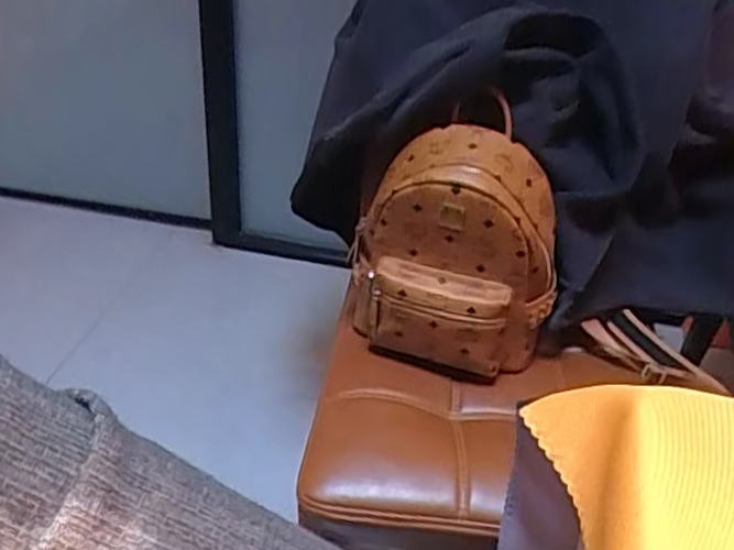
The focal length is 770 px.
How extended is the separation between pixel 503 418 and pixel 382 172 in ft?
1.026

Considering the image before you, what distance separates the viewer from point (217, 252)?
1.917m

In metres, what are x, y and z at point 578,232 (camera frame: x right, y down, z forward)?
(0.244, -0.049, 0.894)

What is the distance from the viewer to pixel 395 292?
84.3 cm

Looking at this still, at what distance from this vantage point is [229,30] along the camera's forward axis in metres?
1.704

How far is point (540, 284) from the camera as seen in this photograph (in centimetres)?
83.8

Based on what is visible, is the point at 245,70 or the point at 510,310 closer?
the point at 510,310

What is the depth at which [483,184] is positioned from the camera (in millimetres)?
771

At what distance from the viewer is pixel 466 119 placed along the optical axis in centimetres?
82.8

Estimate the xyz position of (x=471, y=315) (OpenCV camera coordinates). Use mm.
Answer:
(112, 43, 828)

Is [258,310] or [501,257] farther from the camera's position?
[258,310]

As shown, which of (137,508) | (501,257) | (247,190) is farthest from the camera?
(247,190)

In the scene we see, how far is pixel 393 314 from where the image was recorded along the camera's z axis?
0.857 meters

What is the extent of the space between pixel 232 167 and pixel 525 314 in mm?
1219

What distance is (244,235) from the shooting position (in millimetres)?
1949

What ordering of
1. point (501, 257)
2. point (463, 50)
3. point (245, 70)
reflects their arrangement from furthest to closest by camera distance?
point (245, 70) > point (501, 257) > point (463, 50)

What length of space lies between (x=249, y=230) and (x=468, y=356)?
1.163 meters

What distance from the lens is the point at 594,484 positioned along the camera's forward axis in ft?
1.438

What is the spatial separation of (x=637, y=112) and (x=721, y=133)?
0.341 ft

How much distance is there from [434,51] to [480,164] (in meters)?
0.130

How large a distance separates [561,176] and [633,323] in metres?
0.215

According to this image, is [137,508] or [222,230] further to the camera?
[222,230]

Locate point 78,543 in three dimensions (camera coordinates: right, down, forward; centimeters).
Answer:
(-6.7, 6.3, 17.9)
